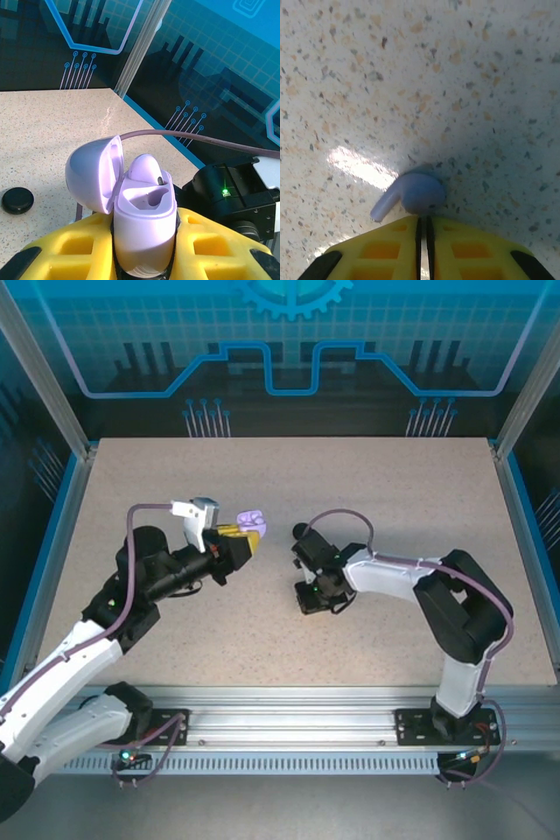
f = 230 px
Give me the depth of the glossy lavender charging case near (143,221). In millimetres, please. Roughly is fine. Just the number.
66
Give me the depth of the spot at (117,245). In millimetres, please. Roughly is fine. Just the number.
72
Give me the depth of the spot at (230,80). In millimetres, please. Roughly is fine. Just the number.
704
Give me the depth of the spot at (22,136). In millimetres, please. Roughly is fine. Just the number.
513
